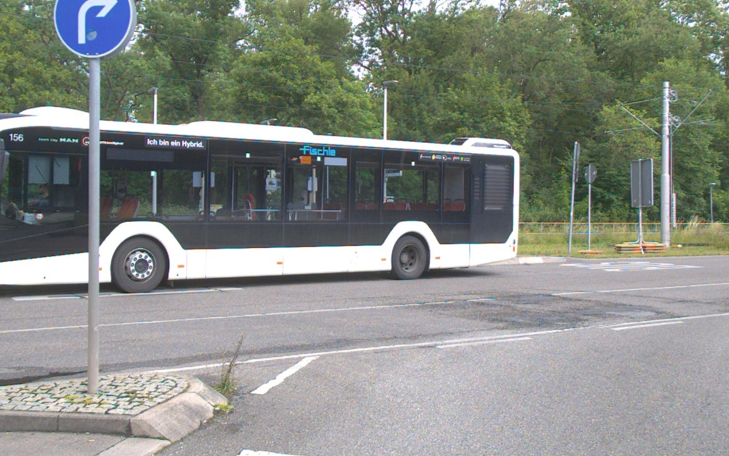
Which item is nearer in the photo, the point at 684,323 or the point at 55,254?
the point at 684,323

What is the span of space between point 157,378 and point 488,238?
1302cm

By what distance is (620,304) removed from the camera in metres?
13.1

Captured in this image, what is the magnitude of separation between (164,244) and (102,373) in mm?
6928

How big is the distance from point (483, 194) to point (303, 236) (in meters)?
4.83

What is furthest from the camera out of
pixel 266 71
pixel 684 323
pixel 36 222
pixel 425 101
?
pixel 425 101

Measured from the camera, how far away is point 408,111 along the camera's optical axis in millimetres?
67926

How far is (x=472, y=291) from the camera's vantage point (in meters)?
15.1

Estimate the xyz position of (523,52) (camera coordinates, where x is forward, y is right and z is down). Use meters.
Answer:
(61.91, 12.51, -13.12)

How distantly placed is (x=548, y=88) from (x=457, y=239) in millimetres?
49464

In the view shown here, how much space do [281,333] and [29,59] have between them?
189ft

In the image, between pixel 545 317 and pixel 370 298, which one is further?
pixel 370 298

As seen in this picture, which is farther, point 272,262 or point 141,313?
point 272,262

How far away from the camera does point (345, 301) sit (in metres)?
13.1

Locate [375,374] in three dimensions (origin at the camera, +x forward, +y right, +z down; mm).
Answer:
(7249, 105, 1274)

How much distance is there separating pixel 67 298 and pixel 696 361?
31.5 feet

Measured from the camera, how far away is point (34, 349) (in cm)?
836

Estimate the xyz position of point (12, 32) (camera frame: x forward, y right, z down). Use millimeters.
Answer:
(53892, -24428, -12944)

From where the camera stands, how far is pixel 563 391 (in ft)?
22.6

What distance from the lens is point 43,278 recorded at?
12.8 metres

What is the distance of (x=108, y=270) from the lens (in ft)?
44.1

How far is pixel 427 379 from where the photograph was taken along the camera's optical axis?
7227 mm

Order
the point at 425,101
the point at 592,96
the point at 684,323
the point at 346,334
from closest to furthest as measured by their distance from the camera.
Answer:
1. the point at 346,334
2. the point at 684,323
3. the point at 425,101
4. the point at 592,96
